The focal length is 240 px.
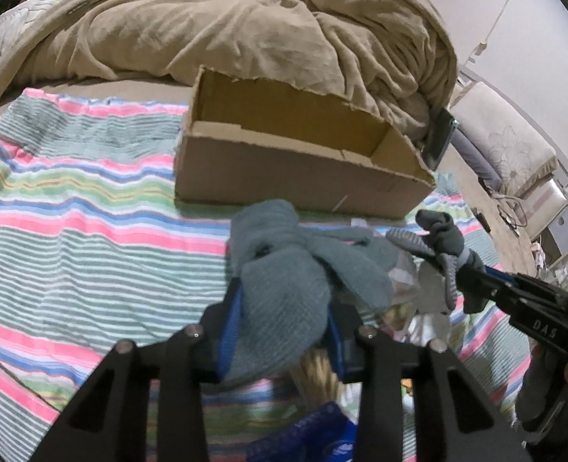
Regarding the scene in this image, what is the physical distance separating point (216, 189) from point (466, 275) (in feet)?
0.70

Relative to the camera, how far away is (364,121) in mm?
275

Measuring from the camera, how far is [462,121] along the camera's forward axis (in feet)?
3.40

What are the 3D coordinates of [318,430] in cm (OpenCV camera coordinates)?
(2.1, 11.8, 10.4)

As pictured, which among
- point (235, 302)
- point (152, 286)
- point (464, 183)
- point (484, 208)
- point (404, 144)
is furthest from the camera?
point (464, 183)

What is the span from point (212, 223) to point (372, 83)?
475mm

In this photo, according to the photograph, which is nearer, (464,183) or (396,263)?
(396,263)

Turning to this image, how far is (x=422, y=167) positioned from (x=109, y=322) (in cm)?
32.5

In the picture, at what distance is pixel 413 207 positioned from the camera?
0.25m

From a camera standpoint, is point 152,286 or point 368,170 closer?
point 152,286

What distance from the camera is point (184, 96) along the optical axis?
0.32 metres

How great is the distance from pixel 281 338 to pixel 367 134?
289mm

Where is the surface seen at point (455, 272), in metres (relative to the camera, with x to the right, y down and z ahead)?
(0.140, 0.034, 0.157)

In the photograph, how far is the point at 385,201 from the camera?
0.23 metres

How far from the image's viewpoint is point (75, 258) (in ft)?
0.37

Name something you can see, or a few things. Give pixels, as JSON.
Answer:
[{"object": "blue packet", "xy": [312, 439]}]

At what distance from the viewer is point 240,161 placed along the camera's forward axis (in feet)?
0.49

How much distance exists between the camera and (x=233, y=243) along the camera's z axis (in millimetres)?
138
